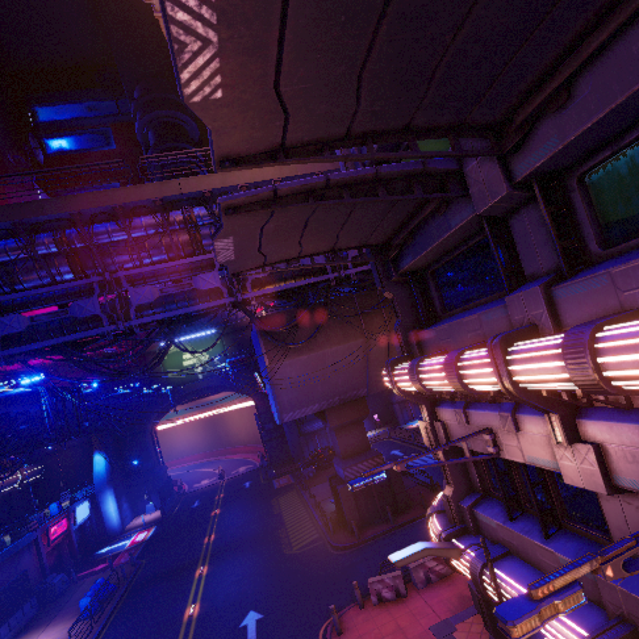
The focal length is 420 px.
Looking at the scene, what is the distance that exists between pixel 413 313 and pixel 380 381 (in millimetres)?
15763

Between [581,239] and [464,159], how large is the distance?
236cm

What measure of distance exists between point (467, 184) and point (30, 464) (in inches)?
2139

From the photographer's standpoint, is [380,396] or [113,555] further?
[380,396]

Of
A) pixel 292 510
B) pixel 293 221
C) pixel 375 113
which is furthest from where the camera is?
pixel 292 510

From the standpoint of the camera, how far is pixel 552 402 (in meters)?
6.07

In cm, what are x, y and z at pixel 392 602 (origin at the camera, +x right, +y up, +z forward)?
(302, -1152, 1657)

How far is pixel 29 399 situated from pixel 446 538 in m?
19.3

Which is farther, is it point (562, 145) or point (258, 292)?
point (258, 292)

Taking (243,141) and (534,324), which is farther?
(534,324)

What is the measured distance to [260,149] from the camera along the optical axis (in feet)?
17.1

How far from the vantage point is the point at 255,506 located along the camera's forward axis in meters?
37.9

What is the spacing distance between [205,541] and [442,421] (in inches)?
1143

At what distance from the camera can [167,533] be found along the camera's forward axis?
127 feet

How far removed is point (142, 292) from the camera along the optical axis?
19061 mm

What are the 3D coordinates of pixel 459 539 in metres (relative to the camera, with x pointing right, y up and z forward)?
(3.62, -5.65, 10.35)

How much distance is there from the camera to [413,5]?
364cm

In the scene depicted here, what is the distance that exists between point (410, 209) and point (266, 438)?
156 ft

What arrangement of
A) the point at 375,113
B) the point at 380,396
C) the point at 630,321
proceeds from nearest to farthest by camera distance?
the point at 630,321, the point at 375,113, the point at 380,396

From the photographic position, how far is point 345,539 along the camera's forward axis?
79.2 feet

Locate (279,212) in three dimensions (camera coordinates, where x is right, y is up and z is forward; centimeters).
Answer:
(-64, 181, 730)

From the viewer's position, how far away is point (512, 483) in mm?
9072

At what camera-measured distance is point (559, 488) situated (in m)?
7.91
